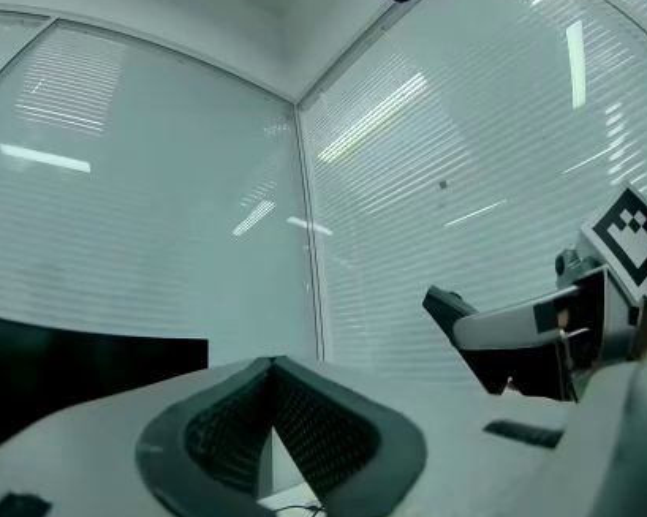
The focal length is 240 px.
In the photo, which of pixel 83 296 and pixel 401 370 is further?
pixel 401 370

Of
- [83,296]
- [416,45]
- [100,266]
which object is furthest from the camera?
[416,45]

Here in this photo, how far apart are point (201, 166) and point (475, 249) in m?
0.797

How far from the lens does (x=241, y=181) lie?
762mm

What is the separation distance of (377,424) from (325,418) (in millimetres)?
22

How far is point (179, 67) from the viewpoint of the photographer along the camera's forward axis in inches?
27.41

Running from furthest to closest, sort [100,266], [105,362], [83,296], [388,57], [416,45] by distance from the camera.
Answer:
[388,57] > [416,45] > [100,266] > [83,296] > [105,362]

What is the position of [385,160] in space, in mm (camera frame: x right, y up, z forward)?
(205, 308, 740)

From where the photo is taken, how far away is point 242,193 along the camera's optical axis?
2.471ft

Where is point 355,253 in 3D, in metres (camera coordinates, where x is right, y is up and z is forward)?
(0.103, 0.015, 0.790)

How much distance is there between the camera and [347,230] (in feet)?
2.716

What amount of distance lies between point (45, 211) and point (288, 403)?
2.255ft

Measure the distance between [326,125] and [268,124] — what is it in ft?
0.856

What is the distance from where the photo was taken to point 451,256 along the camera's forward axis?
1.887 feet

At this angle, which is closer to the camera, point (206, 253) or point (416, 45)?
point (206, 253)

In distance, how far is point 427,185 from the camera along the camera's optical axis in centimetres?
63.4

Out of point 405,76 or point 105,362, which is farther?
point 405,76

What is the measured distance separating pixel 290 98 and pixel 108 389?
4.535 ft

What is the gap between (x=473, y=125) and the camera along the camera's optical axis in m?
0.546

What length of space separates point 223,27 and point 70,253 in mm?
1485

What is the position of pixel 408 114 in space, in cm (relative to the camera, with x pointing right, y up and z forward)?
(28.6, 44.3, 68.8)

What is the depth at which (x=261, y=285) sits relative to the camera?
71.2 cm

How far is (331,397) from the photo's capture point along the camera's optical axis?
7.5 cm
